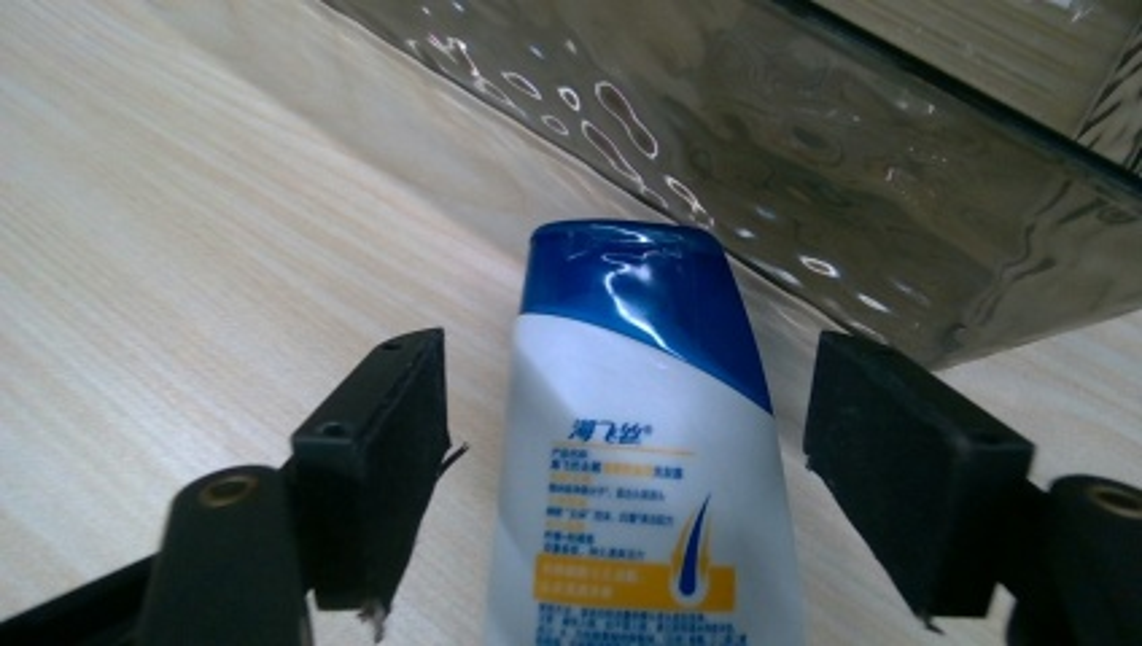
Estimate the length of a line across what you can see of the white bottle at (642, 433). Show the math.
Physical size ~ 4.9 cm
Edges: (507, 433), (774, 433)
Apparent size = 774 - 507 = 267 px
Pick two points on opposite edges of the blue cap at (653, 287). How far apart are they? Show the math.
Physical size ~ 4.8 cm
Edges: (531, 239), (749, 326)
Apparent size = sqrt((749 - 531)**2 + (326 - 239)**2) = 235 px
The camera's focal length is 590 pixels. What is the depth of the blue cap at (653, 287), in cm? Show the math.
Depth = focal length * physical size / apparent size = 590 * 4.8 / 235 = 12.1 cm
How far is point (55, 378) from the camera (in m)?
0.145
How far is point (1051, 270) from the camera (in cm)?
8.8
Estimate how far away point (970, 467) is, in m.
0.064
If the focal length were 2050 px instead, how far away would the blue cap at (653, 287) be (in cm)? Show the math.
Depth = focal length * physical size / apparent size = 2050 * 4.8 / 235 = 41.9 cm
